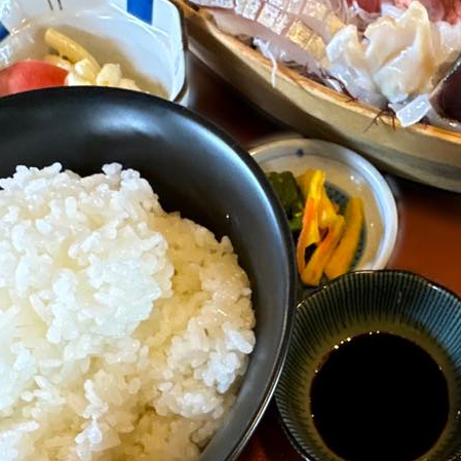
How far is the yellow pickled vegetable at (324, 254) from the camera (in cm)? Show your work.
Endpoints: (341, 216), (306, 285)
Real size ~ 3.4 cm
Apparent size = sqrt((341 - 306)**2 + (285 - 216)**2) = 77 px
Focal length ~ 840 px
Depth = focal length * real size / apparent size = 840 * 3.4 / 77 = 37.1 cm
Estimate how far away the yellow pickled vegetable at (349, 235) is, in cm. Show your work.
Endpoints: (359, 198), (329, 281)
Real size ~ 4.0 cm
Apparent size = sqrt((359 - 329)**2 + (281 - 198)**2) = 88 px
Depth = focal length * real size / apparent size = 840 * 4.0 / 88 = 38.2 cm
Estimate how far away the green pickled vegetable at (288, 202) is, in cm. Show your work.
Endpoints: (269, 171), (298, 232)
Real size ~ 3.0 cm
Apparent size = sqrt((298 - 269)**2 + (232 - 171)**2) = 68 px
Depth = focal length * real size / apparent size = 840 * 3.0 / 68 = 37.1 cm
